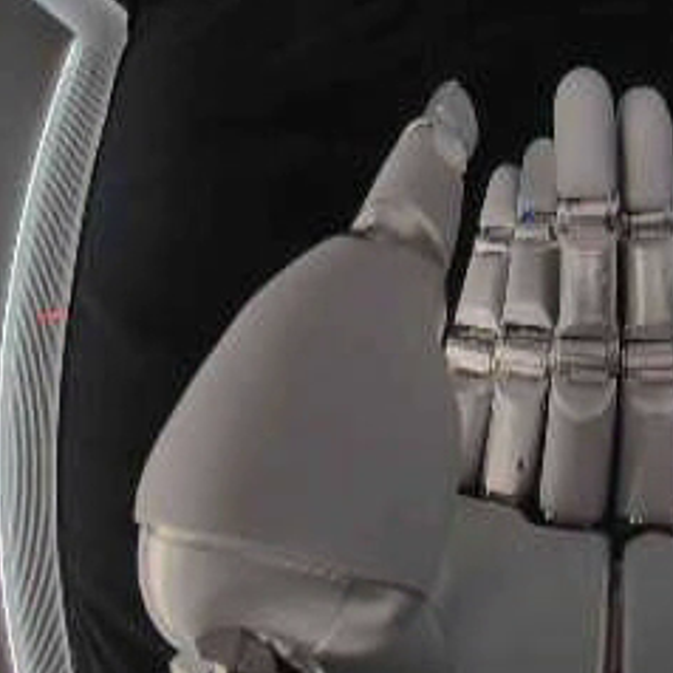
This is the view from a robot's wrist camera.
Is the spot at <145, 91> more in the foreground than the spot at <552, 18>? Return a boolean.
Answer:
False
The spot at <100, 253> or the spot at <513, 38>, which one's closer?
Answer:
The spot at <513, 38>
Tell me the distance from the camera to the spot at <117, 148>. [feet]
Answer:
Approximately 4.3 feet
The spot at <57, 272> and the spot at <320, 145>: which is further from the camera?
Answer:
The spot at <57, 272>
